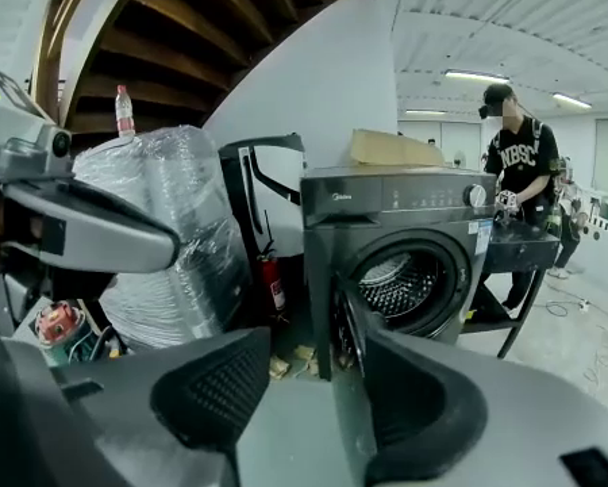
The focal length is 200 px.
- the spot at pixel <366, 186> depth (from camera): 46 cm
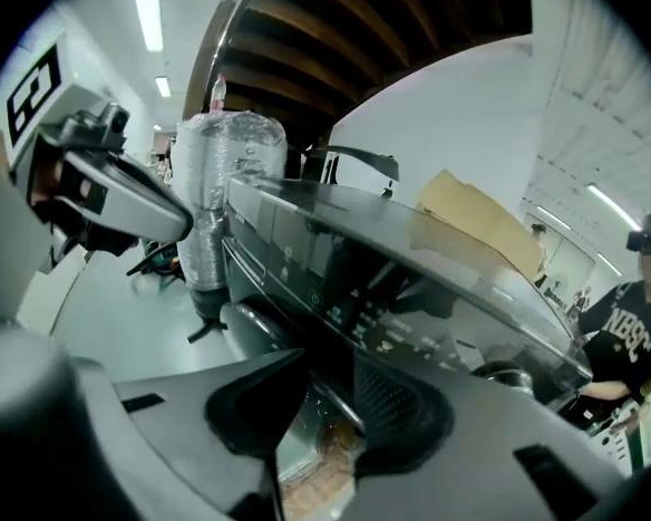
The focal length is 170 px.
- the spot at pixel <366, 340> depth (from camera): 14 cm
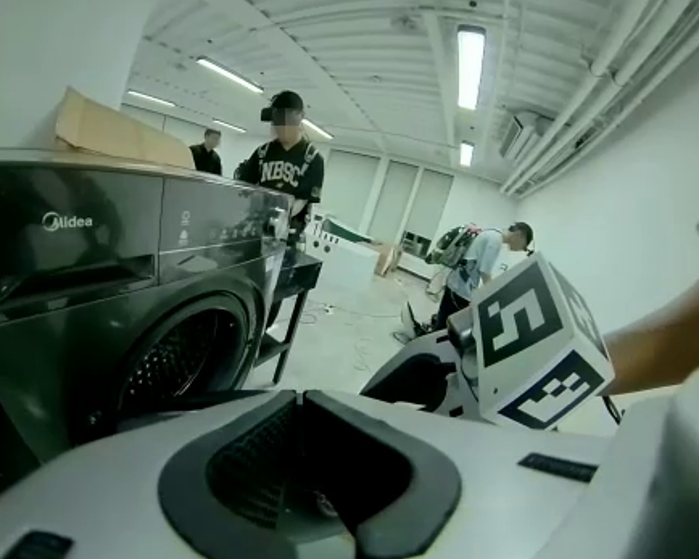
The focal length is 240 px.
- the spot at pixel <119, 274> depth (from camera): 18 cm
